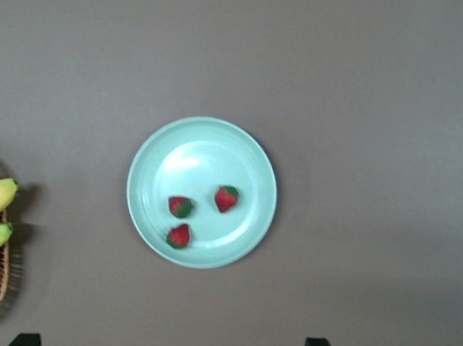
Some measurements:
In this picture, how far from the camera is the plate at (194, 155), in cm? about 60.3 cm
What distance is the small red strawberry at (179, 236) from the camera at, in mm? about 594 mm
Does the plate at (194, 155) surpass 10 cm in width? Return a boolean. true
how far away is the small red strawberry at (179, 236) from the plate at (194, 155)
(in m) about 0.110 m
